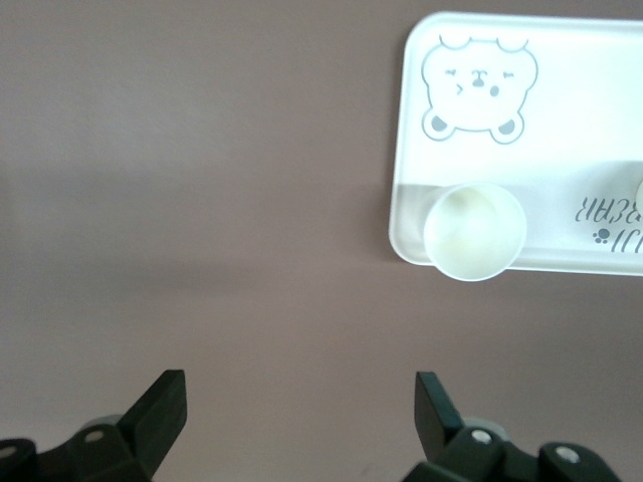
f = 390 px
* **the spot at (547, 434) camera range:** 425 millimetres.
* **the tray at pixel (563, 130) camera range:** 354 millimetres.
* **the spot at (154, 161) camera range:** 370 millimetres.
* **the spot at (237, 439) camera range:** 437 millimetres.
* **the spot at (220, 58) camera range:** 349 millimetres.
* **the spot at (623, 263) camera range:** 379 millimetres.
